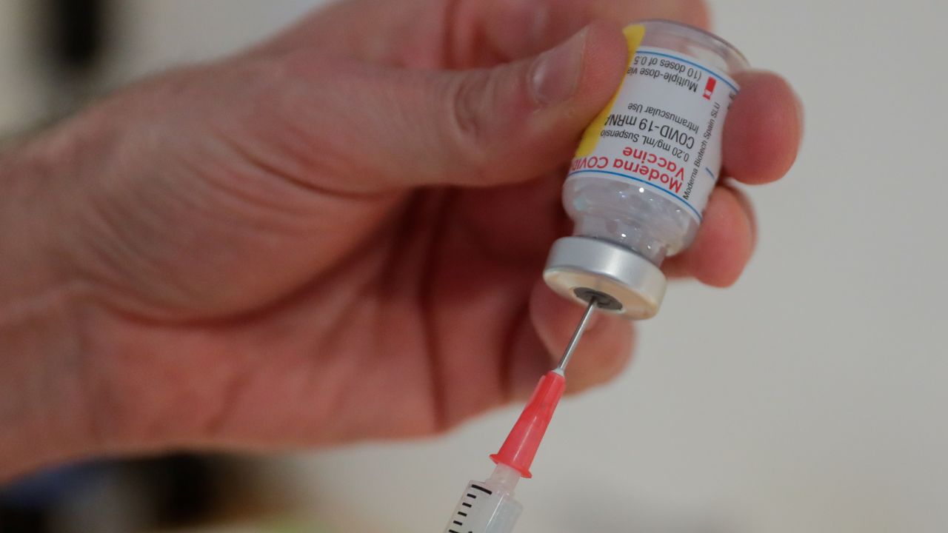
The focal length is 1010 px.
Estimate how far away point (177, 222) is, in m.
0.22
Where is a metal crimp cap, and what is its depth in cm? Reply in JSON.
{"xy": [605, 276], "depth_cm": 16.2}
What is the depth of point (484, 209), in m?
0.24
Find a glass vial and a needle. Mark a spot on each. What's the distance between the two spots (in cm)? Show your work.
Glass vial: pixel (646, 168), depth ~ 16.0 cm
Needle: pixel (576, 336), depth ~ 17.4 cm
Gap in the image plane ~ 2.9 cm
Depth gap = 17.4 - 16.0 = 1.4 cm
Straight-line distance = sqrt(gap in the image plane**2 + depth gap**2) = sqrt(2.9**2 + 1.4**2) = 3.2 cm
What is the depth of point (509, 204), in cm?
23.7
